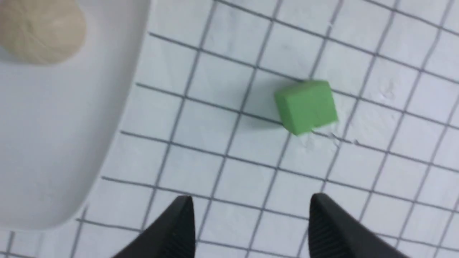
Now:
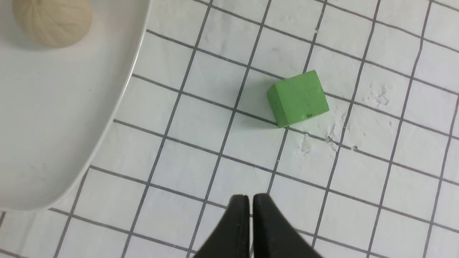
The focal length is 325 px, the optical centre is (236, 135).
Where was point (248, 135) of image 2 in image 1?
[253, 136]
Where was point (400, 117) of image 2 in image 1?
[403, 110]
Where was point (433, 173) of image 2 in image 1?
[425, 159]
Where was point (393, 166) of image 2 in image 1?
[389, 156]
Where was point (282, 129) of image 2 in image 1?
[288, 130]
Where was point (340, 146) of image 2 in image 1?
[341, 141]
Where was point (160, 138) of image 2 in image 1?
[165, 144]
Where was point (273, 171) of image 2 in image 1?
[276, 168]
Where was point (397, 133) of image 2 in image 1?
[397, 125]
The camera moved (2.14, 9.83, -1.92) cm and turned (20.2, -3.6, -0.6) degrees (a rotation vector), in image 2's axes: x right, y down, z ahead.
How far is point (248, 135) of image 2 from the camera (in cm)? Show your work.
Same point in image 1: (253, 136)
Lens distortion: small
Corrected for the turn = (253, 136) rotated by (-20.2, 3.6, 0.6) degrees = (275, 256)
Shift in y = 256 - 135 = 121 px
Pixels from centre = 256 - 135 = 121 px
Depth = (focal length · move down - pixels from centre · move ahead) / shift = (325 · 9.83 - 121 · (-1.92)) / 121 = (3194.75 - (-232.32)) / 121 = 3427.07 / 121 = 28.3 cm
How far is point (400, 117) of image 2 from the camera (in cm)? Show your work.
Same point in image 1: (403, 110)
Lens distortion: small
Corrected for the turn = (403, 110) rotated by (-20.2, 3.6, 0.6) degrees = (437, 230)
Shift in y = 230 - 117 = 113 px
Pixels from centre = 230 - 135 = 95 px
Depth = (focal length · move down - pixels from centre · move ahead) / shift = (325 · 9.83 - 95 · (-1.92)) / 113 = (3194.75 - (-182.4)) / 113 = 3377.15 / 113 = 29.9 cm
